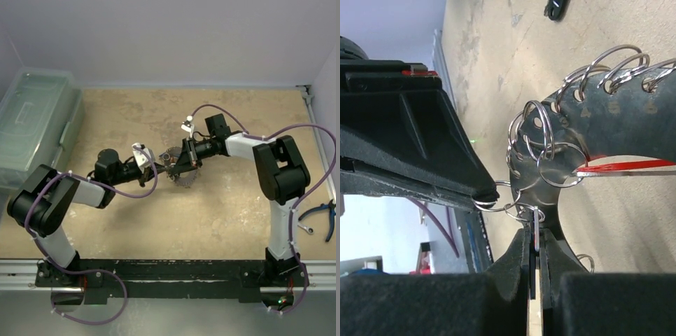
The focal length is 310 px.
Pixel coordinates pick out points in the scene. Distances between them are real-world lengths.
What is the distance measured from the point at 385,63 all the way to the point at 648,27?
148 mm

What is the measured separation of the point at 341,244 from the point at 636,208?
3013mm

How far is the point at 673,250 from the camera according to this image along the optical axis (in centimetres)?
14.5

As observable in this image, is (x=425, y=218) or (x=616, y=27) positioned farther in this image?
(x=425, y=218)

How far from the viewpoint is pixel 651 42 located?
0.15 m

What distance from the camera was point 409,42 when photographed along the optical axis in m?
0.70

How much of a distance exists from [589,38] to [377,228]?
2977 mm

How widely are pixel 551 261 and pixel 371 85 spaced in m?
0.14

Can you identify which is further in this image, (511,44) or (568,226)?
(511,44)

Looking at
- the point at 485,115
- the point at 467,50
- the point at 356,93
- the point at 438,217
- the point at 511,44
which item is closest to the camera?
the point at 356,93

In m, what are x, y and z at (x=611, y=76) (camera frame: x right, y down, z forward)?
(0.037, -0.033, 0.105)

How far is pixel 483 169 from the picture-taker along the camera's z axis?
15.4 cm

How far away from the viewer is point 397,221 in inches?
114.22

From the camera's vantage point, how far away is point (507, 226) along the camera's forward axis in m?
0.36

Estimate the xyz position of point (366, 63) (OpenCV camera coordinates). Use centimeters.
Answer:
(-7.9, -5.9, 18.0)

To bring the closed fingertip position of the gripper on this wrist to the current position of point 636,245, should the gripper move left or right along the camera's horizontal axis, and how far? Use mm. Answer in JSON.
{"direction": "right", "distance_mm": 61}

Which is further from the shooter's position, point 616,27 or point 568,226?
point 568,226

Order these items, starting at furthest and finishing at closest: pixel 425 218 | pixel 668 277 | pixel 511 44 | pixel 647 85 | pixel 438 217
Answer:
pixel 425 218 > pixel 438 217 > pixel 511 44 > pixel 647 85 > pixel 668 277

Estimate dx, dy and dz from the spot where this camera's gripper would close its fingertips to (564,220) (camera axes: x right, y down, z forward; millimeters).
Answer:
(32, 14, 94)

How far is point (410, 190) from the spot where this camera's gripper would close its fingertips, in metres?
0.06

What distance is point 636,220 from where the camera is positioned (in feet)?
0.55

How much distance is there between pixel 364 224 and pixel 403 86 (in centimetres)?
296.1

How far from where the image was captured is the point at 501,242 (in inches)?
15.13

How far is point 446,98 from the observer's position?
18.5cm

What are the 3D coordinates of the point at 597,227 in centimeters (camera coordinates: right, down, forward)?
(6.1, 4.0, 20.2)

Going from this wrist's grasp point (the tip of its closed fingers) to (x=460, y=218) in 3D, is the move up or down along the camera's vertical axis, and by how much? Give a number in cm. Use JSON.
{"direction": "down", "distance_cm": 6.1}

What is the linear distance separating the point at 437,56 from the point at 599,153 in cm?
66.4
